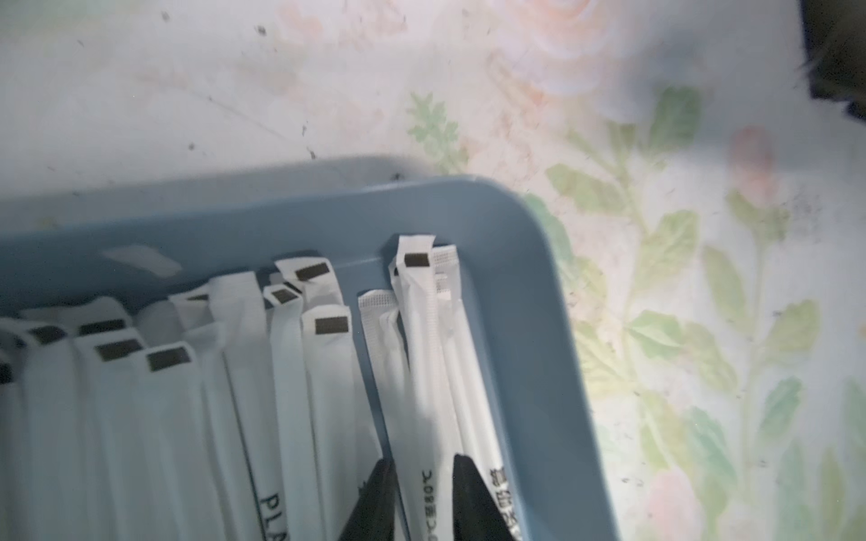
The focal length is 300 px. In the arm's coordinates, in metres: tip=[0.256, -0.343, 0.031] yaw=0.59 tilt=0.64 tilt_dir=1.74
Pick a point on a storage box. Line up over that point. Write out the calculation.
Storage box: pixel (539, 328)
Where the gripper would land: (419, 455)
Gap right in the image ≈ 0.036 m
Gap up in the image ≈ 0.039 m
Image right, in the arm's axes = (cos(yaw), sin(yaw)) = (cos(0.59), sin(0.59)) = (0.831, 0.556)
Image up, in the arm's axes = (-sin(yaw), cos(yaw)) = (-0.556, 0.831)
Move = gap right × image right + gap up × image up = 0.036 × (0.831, 0.556) + 0.039 × (-0.556, 0.831) = (0.008, 0.052) m
New position = tip + move = (0.256, -0.343) + (0.008, 0.052) = (0.264, -0.291) m
Distance to move = √(0.008² + 0.052²) = 0.053 m
Lined up before the move (within 0.02 m)? 0.053 ≥ 0.02, so no
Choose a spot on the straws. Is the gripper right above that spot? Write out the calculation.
Straws: pixel (422, 374)
Where the gripper would land: (419, 455)
Gap right in the image ≈ 0.000 m
Gap up in the image ≈ 0.024 m
Image right, in the arm's axes = (cos(yaw), sin(yaw)) = (cos(0.59), sin(0.59)) = (0.831, 0.556)
Image up, in the arm's axes = (-sin(yaw), cos(yaw)) = (-0.556, 0.831)
Move = gap right × image right + gap up × image up = 0.000 × (0.831, 0.556) + 0.024 × (-0.556, 0.831) = (-0.013, 0.020) m
New position = tip + move = (0.256, -0.343) + (-0.013, 0.020) = (0.243, -0.323) m
Distance to move = √((-0.013)² + 0.020²) = 0.024 m
Lined up (within 0.02 m)? 0.024 ≥ 0.02, so no
